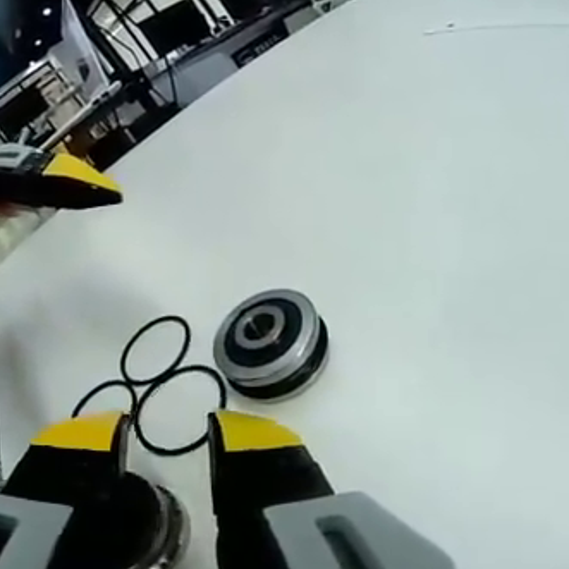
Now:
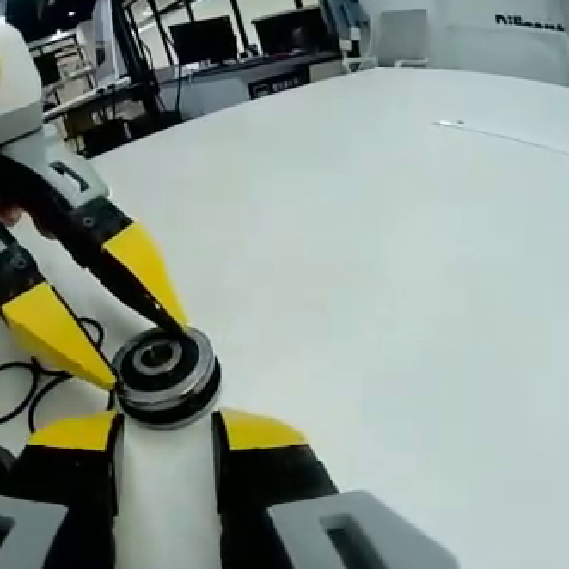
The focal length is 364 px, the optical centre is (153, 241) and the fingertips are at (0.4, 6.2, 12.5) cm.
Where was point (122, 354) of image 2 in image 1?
[223, 333]
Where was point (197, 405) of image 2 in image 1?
[310, 371]
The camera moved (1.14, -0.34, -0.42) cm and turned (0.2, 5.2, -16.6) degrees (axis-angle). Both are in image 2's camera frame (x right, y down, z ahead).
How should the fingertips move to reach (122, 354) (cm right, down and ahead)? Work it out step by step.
Same point in image 1: (223, 333)
Lens distortion: too large to triangulate
Depth by eye ~ 14.2 cm
Right of the camera ~ -1.2 cm
Down from the camera ~ 4.6 cm
Offset = (right, down, depth) - fingertips = (-1.2, 4.6, 14.2) - (0.4, 6.2, 12.5) = (-1.6, -1.6, 1.7) cm
Would closing now pinch that exact spot? no
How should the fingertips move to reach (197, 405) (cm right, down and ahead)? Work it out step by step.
Same point in image 1: (310, 371)
Lens distortion: too large to triangulate
Depth by eye ~ 12.3 cm
Right of the camera ~ 1.6 cm
Down from the camera ~ 6.0 cm
Offset = (right, down, depth) - fingertips = (1.6, 6.0, 12.3) - (0.4, 6.2, 12.5) = (1.2, -0.2, -0.2) cm
Would closing now pinch that exact spot? yes
